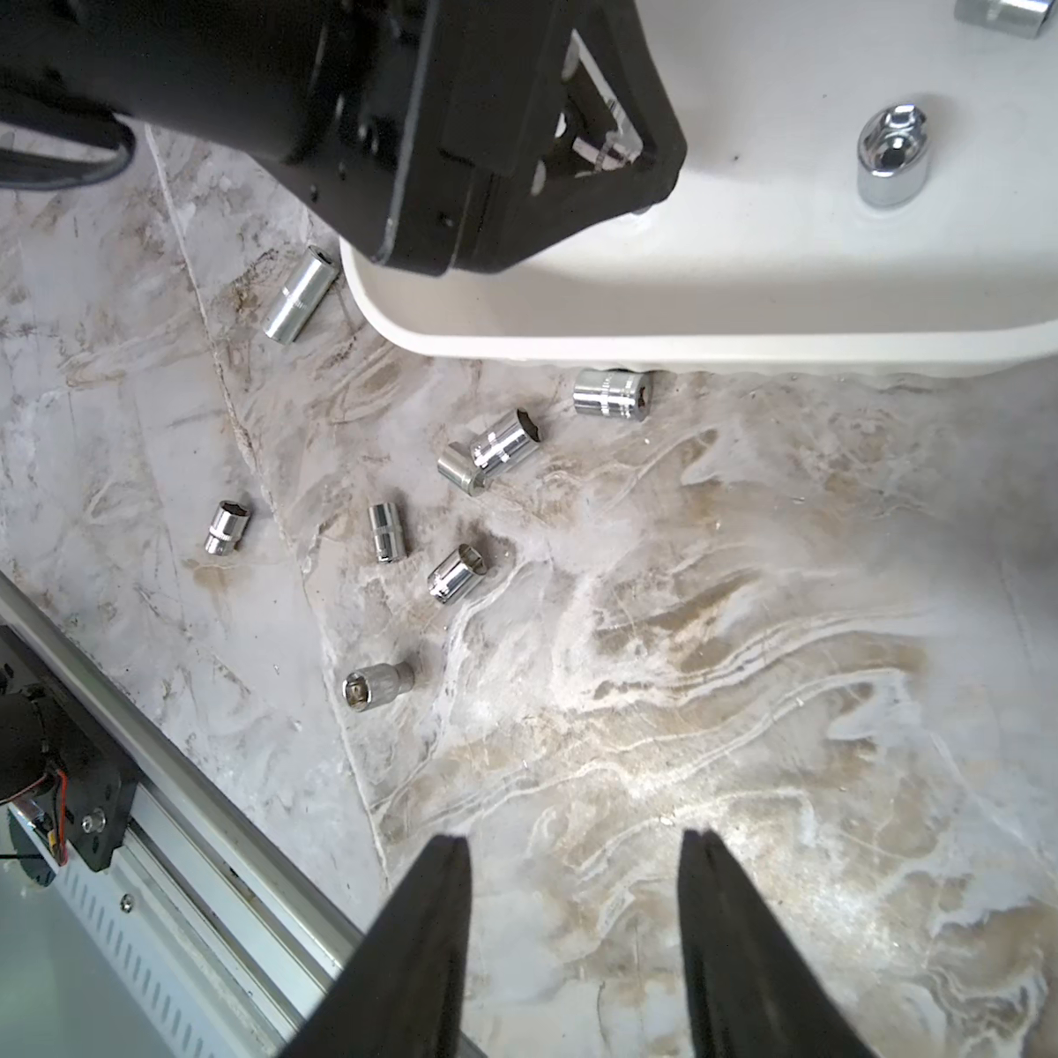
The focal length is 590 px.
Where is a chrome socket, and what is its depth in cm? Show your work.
Pixel: (462, 567)
Edge pixels: (432, 596), (479, 552)
Span in the image = √((479 − 432)² + (596 − 552)²) = 64 px
Actual span ≈ 2.6 cm
Depth = focal length × actual span / span in the image = 590 × 2.6 / 64 = 24.0 cm
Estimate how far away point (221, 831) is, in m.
0.332
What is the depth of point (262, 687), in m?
0.319
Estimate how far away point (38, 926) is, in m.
0.412
